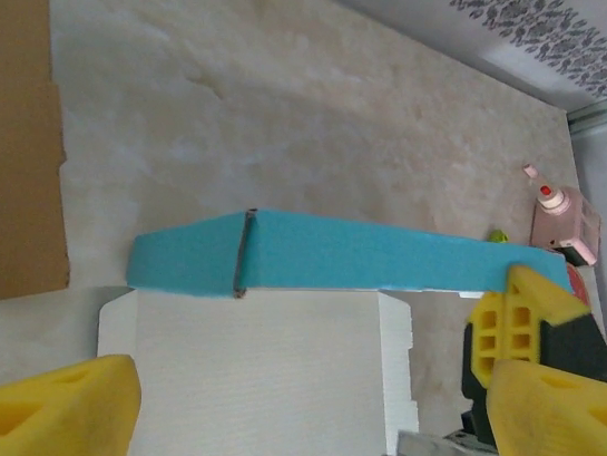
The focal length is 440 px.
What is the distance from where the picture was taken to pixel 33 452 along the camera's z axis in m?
0.062

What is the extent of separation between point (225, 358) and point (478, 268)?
6.20 inches

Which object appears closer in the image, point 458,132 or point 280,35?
point 280,35

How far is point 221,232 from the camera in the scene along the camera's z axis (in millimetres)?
153

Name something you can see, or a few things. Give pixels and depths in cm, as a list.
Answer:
- box (252, 372): 27.9 cm

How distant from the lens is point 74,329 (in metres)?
0.225

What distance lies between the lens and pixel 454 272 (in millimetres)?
197

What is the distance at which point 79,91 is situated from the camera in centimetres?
24.6

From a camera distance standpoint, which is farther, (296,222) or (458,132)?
(458,132)

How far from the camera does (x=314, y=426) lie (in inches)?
11.81

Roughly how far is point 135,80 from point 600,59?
23.07 inches

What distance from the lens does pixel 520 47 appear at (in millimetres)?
521

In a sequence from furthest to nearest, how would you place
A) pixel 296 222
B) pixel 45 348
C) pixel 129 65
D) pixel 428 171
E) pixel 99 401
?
pixel 428 171, pixel 129 65, pixel 45 348, pixel 296 222, pixel 99 401

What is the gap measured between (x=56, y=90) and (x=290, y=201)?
0.165 meters

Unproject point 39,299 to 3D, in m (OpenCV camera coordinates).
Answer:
(-0.131, 0.035, 0.218)

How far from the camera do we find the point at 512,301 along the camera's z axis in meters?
0.220

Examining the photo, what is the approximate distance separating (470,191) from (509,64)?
0.698ft

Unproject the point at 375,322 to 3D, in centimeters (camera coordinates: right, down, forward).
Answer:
(5.8, 7.5, 35.0)
